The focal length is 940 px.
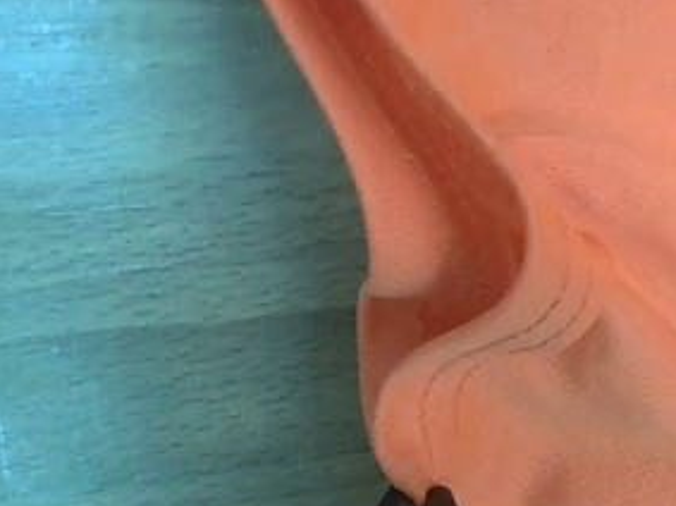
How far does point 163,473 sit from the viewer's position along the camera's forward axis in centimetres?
15.9

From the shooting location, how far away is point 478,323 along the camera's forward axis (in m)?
0.144

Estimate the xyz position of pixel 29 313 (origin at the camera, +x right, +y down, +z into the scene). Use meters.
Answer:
(-0.047, 0.010, 0.151)

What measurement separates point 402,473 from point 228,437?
0.102 ft

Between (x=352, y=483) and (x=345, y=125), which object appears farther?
(x=352, y=483)

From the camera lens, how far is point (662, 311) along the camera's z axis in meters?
0.154

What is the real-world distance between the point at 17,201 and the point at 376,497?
0.075 metres

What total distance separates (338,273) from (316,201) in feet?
0.040

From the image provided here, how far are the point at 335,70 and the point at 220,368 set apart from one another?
0.168 feet

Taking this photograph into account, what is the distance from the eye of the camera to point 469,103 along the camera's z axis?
5.72 inches

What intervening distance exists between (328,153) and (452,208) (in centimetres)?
2.1

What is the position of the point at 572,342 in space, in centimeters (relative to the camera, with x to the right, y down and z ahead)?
(3.8, 1.4, 14.7)

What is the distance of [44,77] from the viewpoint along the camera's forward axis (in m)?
0.145

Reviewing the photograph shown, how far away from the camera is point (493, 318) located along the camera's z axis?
143mm

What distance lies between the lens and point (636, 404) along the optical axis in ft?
0.492

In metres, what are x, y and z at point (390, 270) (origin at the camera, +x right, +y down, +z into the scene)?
(0.008, 0.003, 0.147)

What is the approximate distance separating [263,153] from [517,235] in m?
0.041

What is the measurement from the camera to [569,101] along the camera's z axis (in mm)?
148

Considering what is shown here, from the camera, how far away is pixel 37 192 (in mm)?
148
